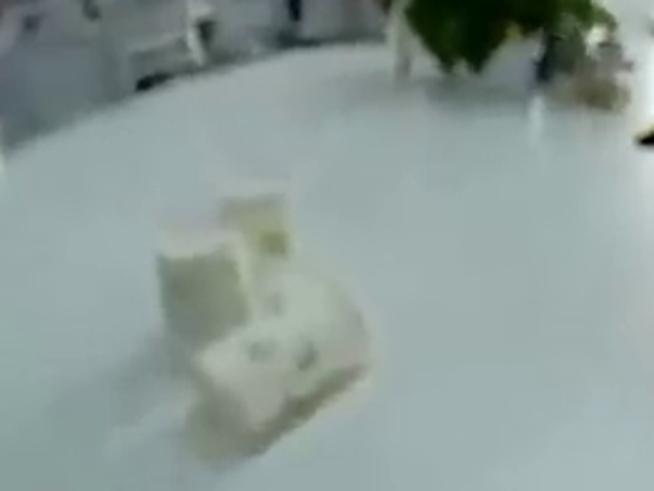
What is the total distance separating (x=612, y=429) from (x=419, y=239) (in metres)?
0.243

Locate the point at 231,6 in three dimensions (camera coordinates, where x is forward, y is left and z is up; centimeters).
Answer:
(272.3, 54.0, 132.5)

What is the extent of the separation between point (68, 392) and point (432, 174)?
0.427m

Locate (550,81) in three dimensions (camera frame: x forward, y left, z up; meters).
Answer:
(0.836, -0.379, 0.289)

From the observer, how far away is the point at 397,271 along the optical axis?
420mm

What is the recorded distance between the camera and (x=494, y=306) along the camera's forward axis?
0.373m

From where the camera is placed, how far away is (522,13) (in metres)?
0.726

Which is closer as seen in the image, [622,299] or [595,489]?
[595,489]

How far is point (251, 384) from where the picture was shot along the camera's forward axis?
26.8 cm

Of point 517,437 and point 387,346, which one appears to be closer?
point 517,437

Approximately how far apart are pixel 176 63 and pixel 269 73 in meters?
1.884

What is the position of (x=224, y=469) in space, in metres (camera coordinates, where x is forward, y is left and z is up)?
(0.270, 0.058, -0.121)

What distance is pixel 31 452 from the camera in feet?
0.923

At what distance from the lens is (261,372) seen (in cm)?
27.0

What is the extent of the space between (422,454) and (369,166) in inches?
15.59

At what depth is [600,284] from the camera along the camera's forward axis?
1.261ft

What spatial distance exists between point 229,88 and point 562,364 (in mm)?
874

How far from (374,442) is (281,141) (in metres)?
0.499

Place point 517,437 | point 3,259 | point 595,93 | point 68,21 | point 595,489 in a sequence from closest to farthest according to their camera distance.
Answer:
point 595,489 < point 517,437 < point 3,259 < point 595,93 < point 68,21

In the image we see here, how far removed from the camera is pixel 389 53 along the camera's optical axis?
122.3 cm

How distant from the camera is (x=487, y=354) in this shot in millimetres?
330

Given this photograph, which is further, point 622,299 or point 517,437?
point 622,299

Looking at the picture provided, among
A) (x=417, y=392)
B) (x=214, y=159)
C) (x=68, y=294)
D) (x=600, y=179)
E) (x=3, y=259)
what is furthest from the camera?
(x=214, y=159)
